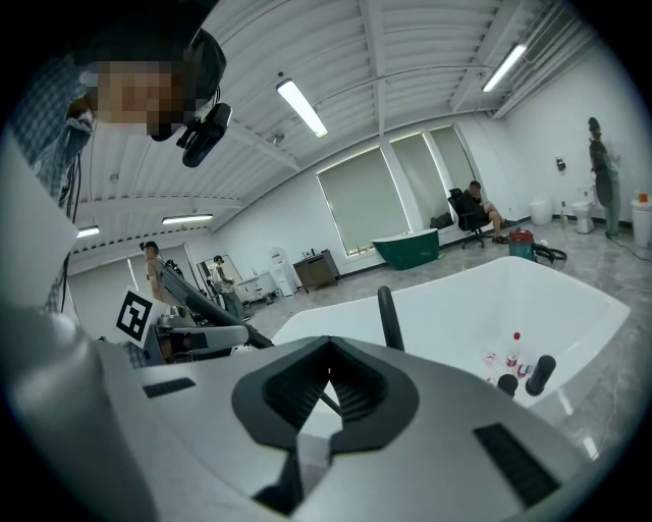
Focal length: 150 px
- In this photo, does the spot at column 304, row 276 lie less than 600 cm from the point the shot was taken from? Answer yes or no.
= yes
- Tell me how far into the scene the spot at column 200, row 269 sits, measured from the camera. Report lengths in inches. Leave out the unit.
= 149.4
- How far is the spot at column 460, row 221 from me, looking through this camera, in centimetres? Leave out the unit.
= 230.2
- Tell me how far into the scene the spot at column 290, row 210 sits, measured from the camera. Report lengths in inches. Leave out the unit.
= 147.4
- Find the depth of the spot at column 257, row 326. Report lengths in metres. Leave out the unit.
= 2.641
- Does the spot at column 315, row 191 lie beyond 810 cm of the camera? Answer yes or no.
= no
